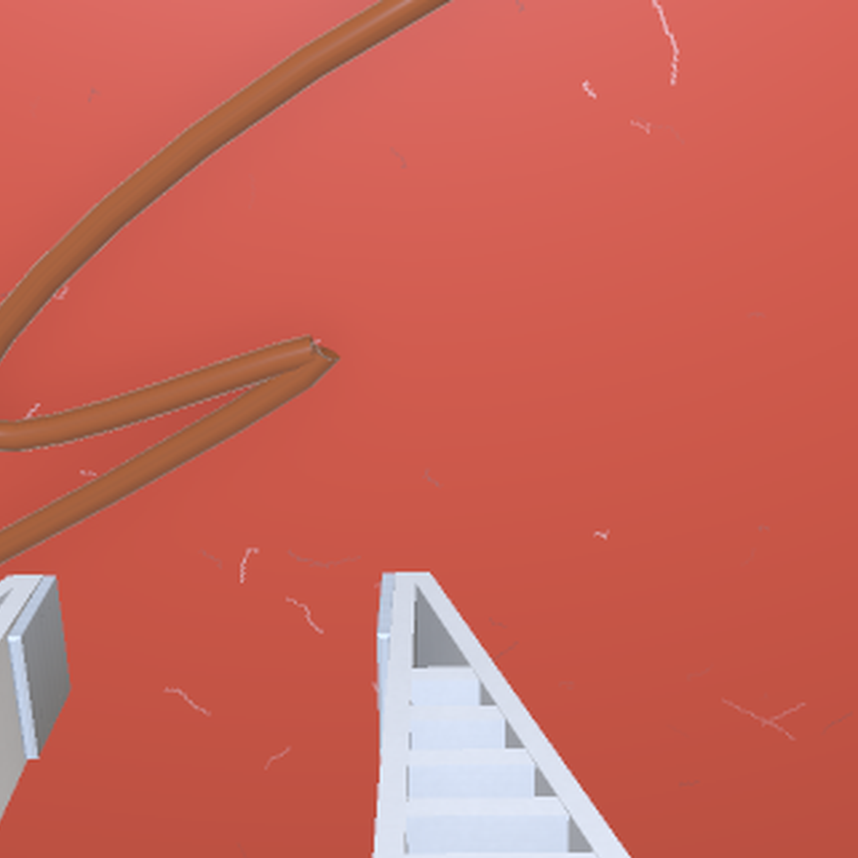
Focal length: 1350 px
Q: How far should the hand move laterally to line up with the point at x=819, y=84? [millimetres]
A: 102 mm to the right.
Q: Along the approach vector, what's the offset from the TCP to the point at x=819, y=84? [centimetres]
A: Roughly 13.4 cm.
